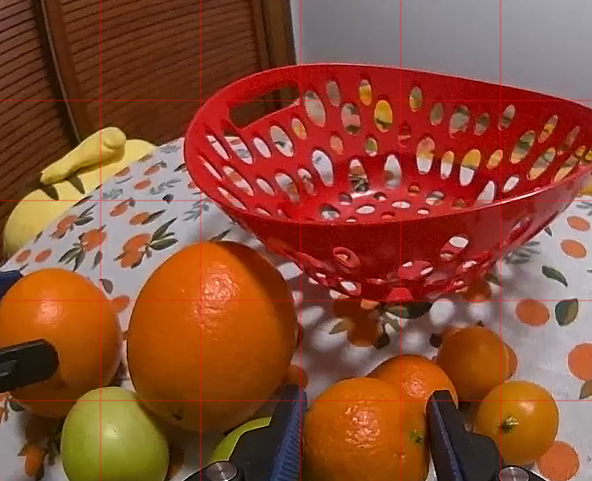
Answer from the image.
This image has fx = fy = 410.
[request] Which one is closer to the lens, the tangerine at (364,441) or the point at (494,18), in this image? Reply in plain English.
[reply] That's the tangerine at (364,441).
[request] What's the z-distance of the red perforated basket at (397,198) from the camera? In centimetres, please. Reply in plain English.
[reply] Roughly 31 centimetres.
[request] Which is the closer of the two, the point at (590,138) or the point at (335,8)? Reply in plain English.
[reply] The point at (590,138) is closer to the camera.
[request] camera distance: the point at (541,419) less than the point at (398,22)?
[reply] Yes
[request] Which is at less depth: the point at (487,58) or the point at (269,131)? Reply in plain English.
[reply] The point at (269,131), I think.
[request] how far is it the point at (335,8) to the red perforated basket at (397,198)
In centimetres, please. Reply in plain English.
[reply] Just about 215 centimetres.
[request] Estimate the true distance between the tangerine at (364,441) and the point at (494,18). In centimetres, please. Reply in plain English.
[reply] Close to 211 centimetres.
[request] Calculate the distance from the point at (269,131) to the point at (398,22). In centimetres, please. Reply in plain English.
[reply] ~201 centimetres
